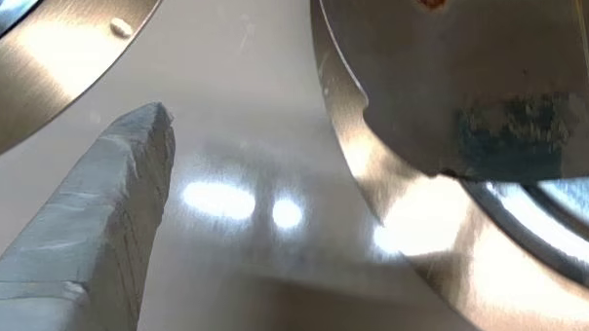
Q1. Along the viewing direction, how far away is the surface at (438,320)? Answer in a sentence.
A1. In camera coordinates, the surface at (438,320) has a depth of 230 mm.

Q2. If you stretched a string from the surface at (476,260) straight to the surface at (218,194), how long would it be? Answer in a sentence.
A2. The distance from the surface at (476,260) to the surface at (218,194) is 99 mm.

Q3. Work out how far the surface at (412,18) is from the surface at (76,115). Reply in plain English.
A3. Straight-line distance, the surface at (412,18) to the surface at (76,115): 133 mm.

